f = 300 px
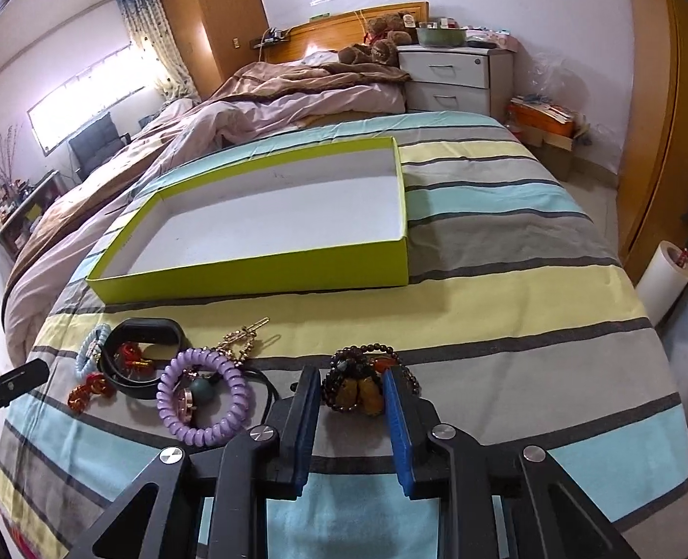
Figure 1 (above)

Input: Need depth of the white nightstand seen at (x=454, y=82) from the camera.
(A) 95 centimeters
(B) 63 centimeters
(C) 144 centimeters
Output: A
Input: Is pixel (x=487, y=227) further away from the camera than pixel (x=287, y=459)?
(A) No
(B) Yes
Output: B
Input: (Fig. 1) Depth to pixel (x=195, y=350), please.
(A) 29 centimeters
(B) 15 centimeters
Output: B
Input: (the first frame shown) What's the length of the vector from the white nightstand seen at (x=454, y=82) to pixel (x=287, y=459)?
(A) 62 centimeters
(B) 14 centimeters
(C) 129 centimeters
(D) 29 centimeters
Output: C
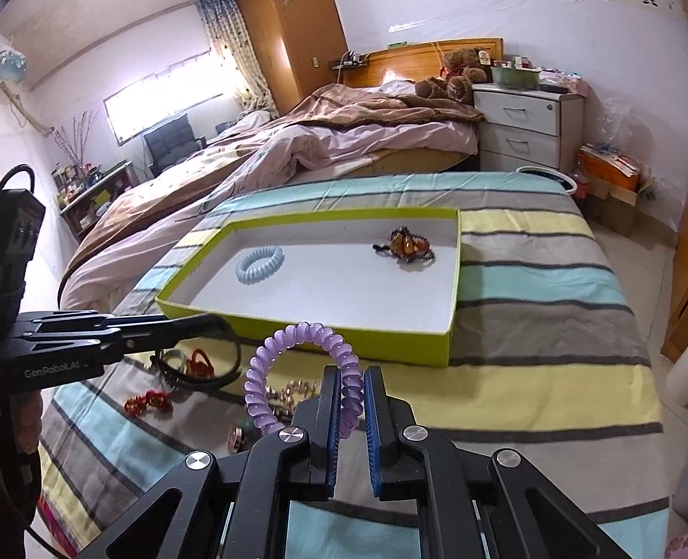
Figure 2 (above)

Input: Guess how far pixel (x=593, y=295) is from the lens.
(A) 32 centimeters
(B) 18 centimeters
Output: B
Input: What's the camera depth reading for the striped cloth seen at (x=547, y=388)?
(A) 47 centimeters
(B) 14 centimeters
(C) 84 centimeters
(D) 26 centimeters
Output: B
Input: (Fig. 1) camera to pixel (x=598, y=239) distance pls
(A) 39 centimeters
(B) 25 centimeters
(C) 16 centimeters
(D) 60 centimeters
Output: C
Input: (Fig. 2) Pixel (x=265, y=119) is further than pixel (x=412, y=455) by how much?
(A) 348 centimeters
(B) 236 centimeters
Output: B
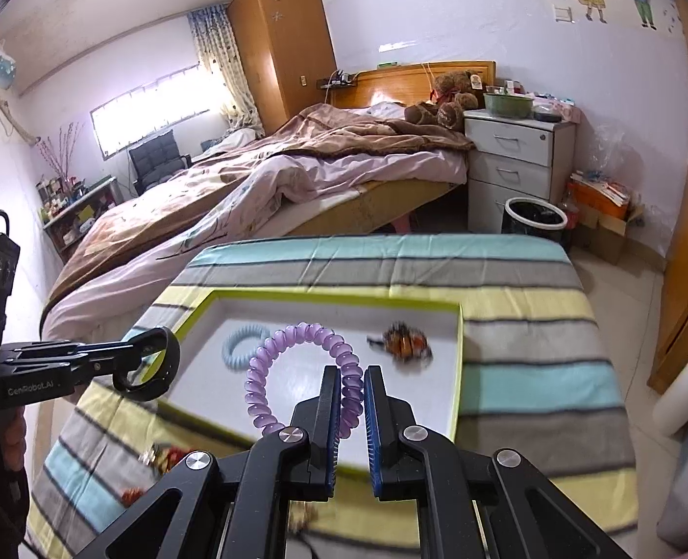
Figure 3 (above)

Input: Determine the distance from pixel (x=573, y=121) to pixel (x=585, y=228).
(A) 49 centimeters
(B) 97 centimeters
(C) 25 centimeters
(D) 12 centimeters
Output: A
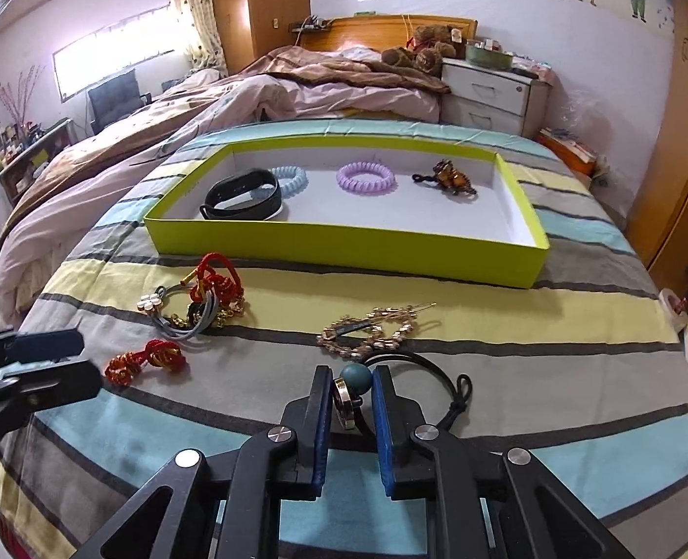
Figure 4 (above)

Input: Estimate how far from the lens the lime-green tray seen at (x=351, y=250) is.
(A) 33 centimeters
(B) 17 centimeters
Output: B
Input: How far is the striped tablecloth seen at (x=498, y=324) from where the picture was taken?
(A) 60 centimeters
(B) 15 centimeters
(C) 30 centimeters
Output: B
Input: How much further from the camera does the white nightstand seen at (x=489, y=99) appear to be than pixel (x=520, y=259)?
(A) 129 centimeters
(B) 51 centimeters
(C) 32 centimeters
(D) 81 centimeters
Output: D
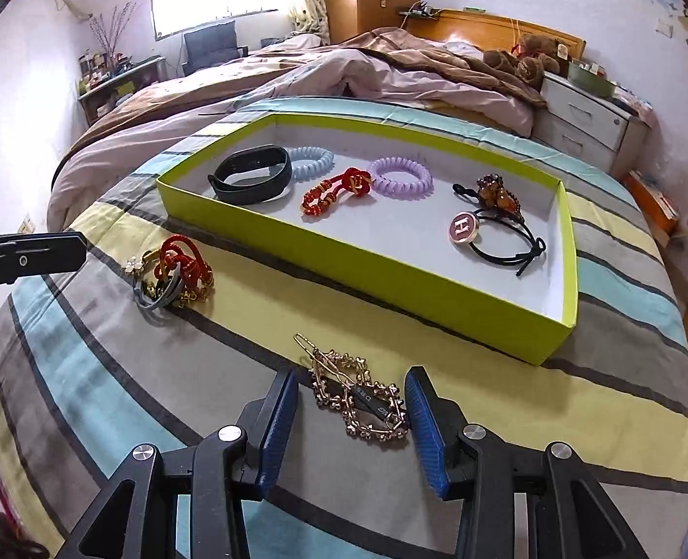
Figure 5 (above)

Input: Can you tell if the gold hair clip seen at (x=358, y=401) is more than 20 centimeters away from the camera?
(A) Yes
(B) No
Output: B
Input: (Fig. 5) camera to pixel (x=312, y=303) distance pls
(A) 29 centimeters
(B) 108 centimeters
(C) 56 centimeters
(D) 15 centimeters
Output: D
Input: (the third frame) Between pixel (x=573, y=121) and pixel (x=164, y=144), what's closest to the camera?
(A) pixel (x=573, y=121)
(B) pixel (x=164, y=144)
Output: A
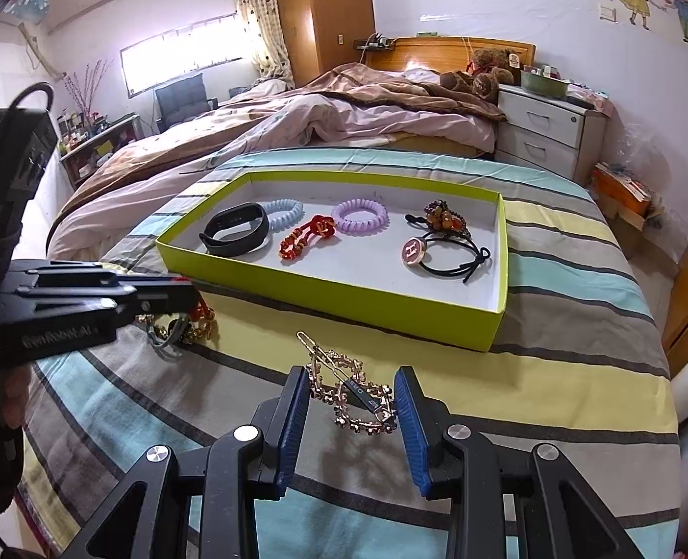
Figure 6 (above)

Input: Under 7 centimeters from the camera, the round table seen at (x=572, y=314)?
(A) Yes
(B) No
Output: B
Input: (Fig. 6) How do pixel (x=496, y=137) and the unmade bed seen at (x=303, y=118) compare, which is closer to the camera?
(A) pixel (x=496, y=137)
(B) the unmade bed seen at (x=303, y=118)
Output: B
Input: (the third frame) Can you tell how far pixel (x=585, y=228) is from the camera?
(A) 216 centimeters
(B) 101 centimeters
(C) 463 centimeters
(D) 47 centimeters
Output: B
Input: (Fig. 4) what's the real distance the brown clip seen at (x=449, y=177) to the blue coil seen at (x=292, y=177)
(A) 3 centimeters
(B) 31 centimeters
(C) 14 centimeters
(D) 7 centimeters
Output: C
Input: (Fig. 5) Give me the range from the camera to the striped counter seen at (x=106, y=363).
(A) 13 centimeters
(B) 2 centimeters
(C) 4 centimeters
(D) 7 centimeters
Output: A
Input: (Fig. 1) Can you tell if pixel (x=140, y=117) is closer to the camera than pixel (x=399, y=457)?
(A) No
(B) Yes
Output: A
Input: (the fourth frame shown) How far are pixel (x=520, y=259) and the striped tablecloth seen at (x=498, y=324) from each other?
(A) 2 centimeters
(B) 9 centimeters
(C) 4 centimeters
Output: C
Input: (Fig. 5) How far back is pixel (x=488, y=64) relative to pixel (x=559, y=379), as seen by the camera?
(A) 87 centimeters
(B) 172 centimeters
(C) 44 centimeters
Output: A
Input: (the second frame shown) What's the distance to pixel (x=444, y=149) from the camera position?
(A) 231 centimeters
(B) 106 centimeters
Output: B
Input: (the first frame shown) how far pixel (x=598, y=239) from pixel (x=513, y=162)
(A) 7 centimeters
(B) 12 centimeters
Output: B
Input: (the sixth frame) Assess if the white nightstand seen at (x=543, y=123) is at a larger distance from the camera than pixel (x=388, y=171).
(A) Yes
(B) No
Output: A
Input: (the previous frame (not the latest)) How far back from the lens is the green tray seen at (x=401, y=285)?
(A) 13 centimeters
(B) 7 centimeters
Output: A
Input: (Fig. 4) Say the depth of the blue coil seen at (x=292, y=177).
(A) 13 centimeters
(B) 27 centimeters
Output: B
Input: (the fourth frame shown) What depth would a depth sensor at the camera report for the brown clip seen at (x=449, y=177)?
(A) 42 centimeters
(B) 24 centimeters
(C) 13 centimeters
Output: B
